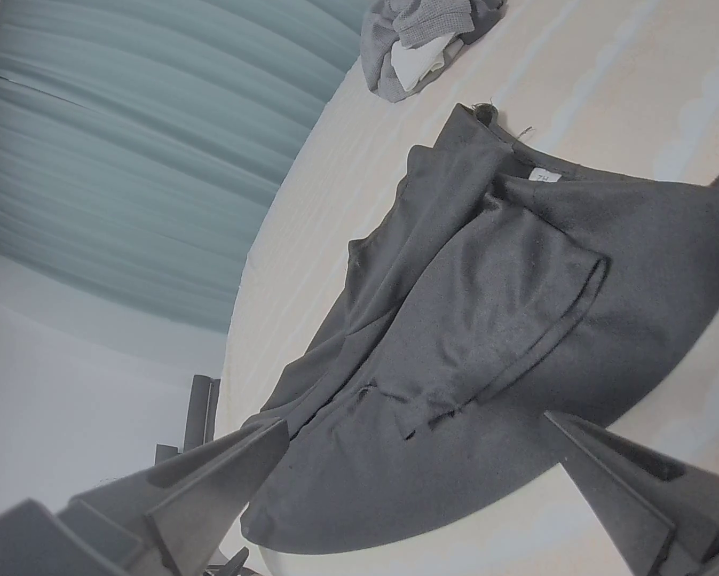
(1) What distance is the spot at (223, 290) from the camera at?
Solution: 223.9 centimeters
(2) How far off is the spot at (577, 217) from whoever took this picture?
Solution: 10.6 centimeters
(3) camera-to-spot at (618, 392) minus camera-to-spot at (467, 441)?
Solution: -5.5 centimeters
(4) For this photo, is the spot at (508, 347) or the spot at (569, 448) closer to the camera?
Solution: The spot at (569, 448)
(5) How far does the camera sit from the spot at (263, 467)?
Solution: 7.9 centimeters
